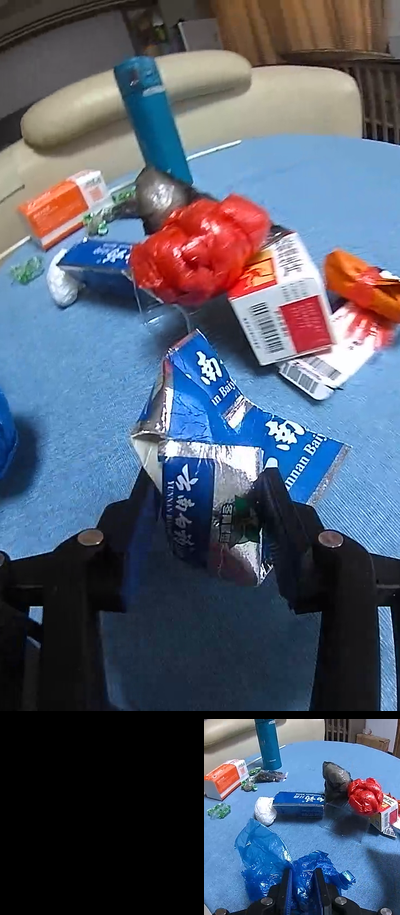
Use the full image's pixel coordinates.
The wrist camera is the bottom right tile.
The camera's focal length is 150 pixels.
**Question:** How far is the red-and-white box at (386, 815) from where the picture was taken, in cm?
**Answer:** That's 22.4 cm.

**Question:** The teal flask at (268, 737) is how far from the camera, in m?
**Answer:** Around 0.389 m.

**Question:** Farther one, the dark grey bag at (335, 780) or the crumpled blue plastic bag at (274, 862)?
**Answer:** Farther: the dark grey bag

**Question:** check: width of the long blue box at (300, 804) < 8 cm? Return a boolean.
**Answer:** true

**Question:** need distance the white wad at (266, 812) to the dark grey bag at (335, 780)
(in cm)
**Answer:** Best guess: 13.9 cm.

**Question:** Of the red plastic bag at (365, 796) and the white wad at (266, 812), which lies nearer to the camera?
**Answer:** I'd say the red plastic bag.

